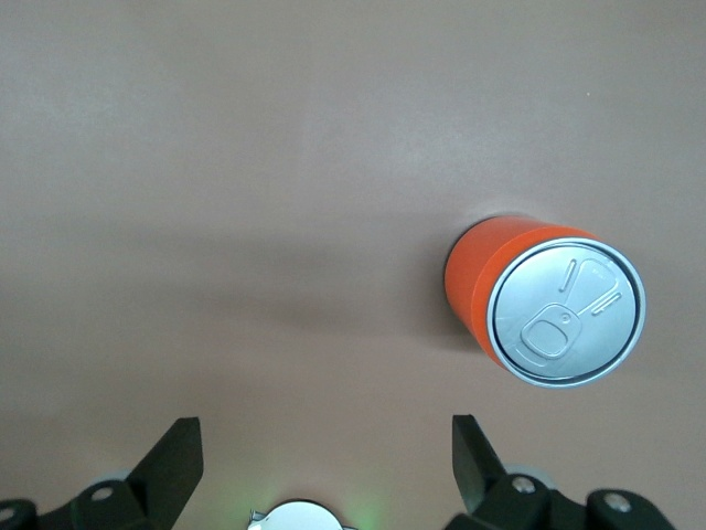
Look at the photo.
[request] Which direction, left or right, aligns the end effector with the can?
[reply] Right.
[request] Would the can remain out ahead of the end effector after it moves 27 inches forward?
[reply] Nope.
